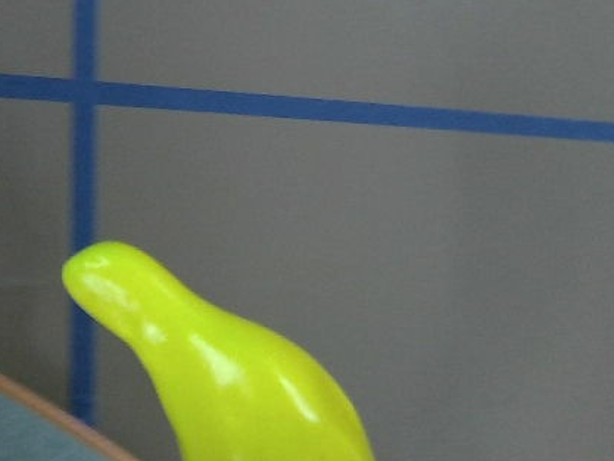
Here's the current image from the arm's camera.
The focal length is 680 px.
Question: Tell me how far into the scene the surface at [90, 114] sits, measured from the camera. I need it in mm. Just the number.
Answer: 283

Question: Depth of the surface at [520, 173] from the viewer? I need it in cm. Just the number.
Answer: 33.1

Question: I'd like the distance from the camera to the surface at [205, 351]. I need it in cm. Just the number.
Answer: 13.6

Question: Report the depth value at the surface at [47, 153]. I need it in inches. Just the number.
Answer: 11.0

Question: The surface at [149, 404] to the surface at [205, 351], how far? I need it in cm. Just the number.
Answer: 16.5

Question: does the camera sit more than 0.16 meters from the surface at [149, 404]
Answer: yes

